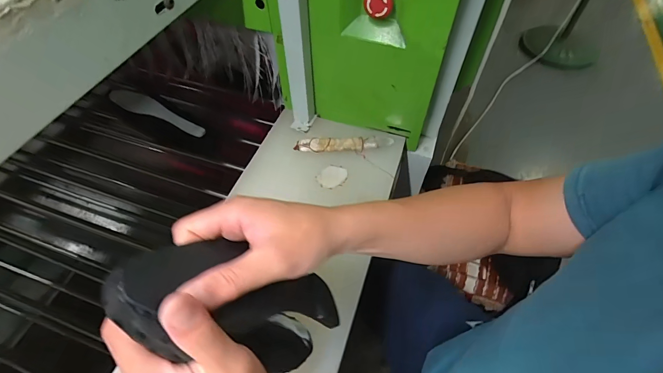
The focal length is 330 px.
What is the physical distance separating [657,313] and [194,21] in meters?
0.671

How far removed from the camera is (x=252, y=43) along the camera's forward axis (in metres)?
0.566

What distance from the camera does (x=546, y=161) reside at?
1.943 metres

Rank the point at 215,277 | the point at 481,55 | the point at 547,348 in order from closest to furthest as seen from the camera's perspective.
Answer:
the point at 215,277 < the point at 547,348 < the point at 481,55

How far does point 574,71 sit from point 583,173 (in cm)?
211.5

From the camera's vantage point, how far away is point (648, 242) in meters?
0.235

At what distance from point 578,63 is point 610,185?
2.180 meters

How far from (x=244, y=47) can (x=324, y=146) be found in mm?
223

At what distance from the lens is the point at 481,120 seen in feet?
5.370

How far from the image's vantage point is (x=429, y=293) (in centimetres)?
68.4

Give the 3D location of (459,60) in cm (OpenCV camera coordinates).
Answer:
(19.8, -19.6, 51.2)

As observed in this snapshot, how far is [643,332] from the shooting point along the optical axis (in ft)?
0.677

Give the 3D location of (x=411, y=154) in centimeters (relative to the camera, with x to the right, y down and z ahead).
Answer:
(14.6, -5.8, 60.8)

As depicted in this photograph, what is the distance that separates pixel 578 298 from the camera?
263 millimetres

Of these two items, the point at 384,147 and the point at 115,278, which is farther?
the point at 384,147

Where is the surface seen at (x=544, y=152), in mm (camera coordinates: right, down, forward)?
(1260, -202, 1960)

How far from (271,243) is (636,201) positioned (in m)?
0.288

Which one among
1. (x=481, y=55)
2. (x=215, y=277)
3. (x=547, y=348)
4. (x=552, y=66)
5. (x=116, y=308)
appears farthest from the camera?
(x=552, y=66)

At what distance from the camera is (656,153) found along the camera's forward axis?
26.5 cm

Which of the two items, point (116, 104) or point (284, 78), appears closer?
point (284, 78)

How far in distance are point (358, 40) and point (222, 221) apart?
0.349 meters

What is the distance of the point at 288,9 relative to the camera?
1.448 ft

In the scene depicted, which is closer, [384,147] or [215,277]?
[215,277]
